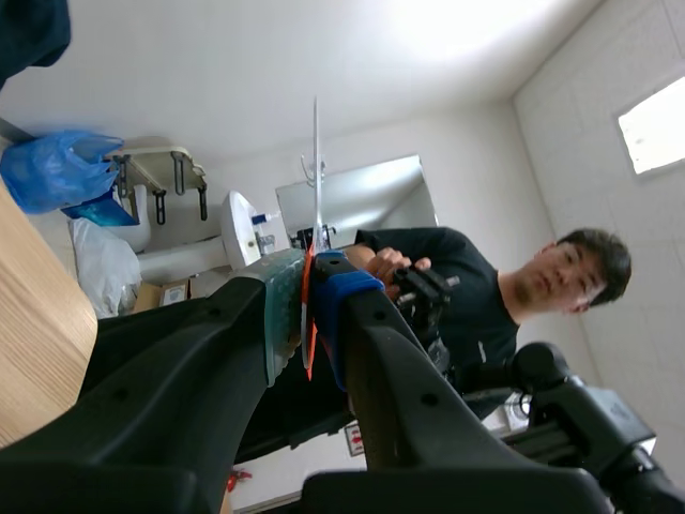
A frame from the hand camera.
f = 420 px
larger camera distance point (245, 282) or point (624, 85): point (624, 85)
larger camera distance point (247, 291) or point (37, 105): point (37, 105)
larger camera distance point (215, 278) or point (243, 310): point (215, 278)
